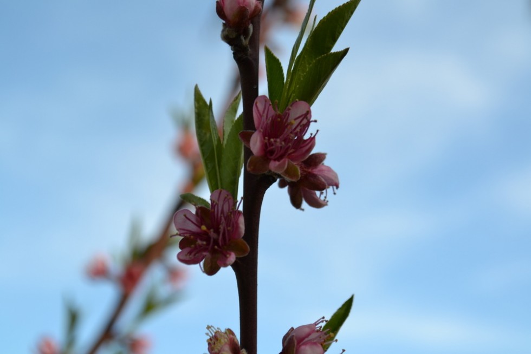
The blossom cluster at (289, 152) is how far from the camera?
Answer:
around 9.5 inches
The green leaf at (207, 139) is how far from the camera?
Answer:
around 10.1 inches
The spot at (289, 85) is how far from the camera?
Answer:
around 9.7 inches
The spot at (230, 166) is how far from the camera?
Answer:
around 9.8 inches
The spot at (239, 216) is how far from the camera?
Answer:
around 9.2 inches
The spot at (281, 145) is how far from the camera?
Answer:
around 9.5 inches
